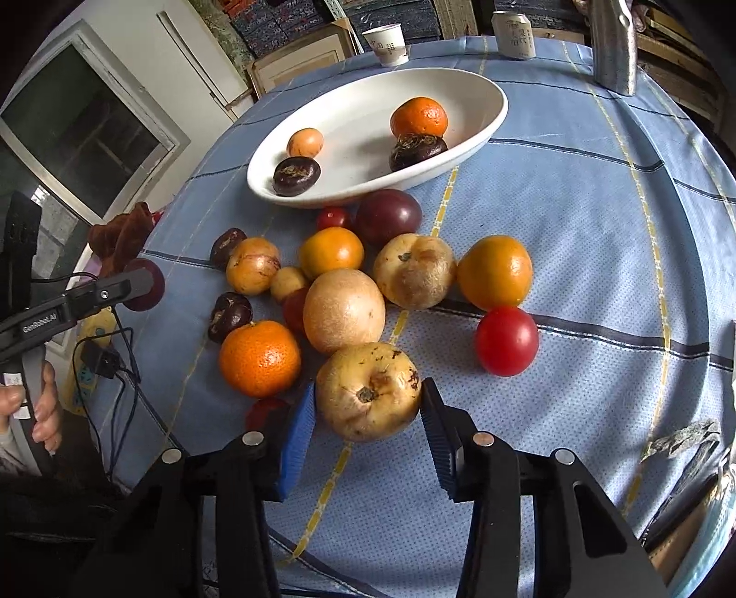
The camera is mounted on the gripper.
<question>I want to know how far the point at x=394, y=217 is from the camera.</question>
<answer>15.5 cm.</answer>
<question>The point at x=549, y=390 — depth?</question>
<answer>11.2 cm.</answer>
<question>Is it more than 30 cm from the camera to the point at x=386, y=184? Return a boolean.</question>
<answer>False</answer>
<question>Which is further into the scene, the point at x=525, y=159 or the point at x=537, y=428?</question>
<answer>The point at x=525, y=159.</answer>
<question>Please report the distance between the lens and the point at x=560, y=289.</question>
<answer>13.0 cm.</answer>
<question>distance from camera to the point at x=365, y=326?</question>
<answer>13.2 cm.</answer>
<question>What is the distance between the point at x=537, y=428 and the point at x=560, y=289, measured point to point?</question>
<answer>7.6 cm.</answer>
